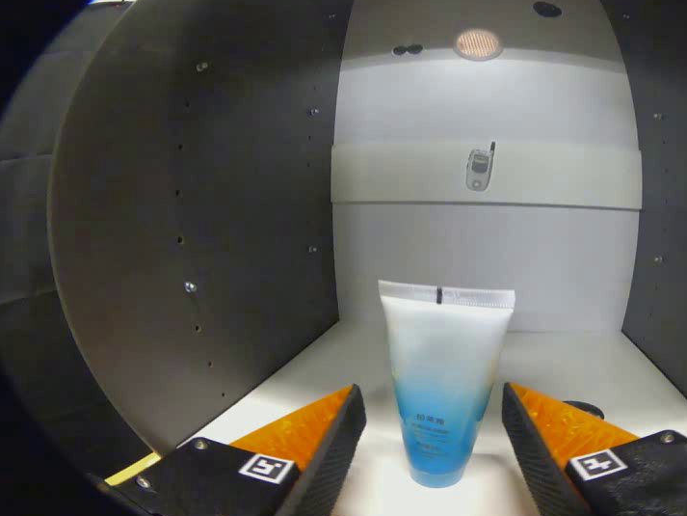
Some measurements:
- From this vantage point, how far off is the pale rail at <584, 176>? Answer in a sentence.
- It's about 22.9 centimetres away.
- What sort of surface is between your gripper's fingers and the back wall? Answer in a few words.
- A plain white, flat surface
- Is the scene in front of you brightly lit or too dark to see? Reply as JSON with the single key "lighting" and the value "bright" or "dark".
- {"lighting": "bright"}
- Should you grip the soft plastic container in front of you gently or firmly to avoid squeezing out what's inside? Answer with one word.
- Gently
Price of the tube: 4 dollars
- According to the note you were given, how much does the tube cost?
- The tube costs 4 dollars.
